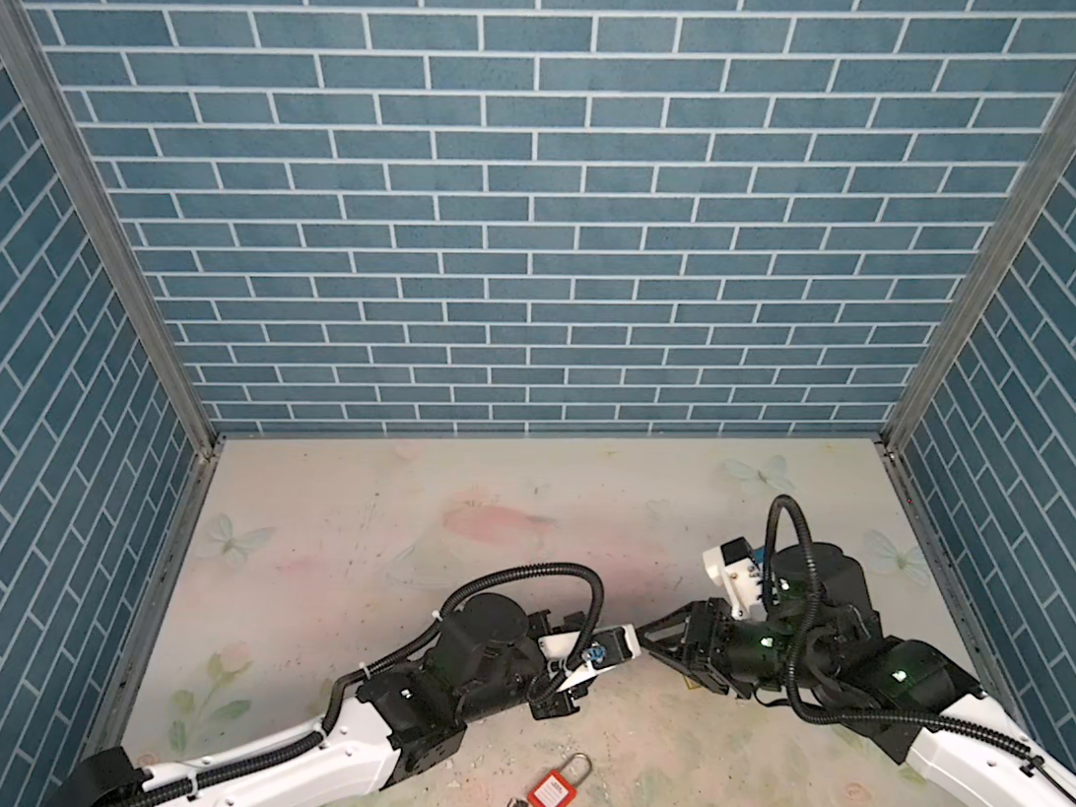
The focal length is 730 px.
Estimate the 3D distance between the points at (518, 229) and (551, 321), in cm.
15.7
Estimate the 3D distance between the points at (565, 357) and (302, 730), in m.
0.764
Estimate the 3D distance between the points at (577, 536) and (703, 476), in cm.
24.8
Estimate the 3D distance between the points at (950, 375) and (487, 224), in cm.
75.4
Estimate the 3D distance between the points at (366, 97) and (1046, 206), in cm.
86.2
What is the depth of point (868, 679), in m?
0.547
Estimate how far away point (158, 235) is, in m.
0.987
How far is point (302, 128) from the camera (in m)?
0.879
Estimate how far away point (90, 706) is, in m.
0.959
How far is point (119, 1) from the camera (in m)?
0.777
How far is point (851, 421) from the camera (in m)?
1.257
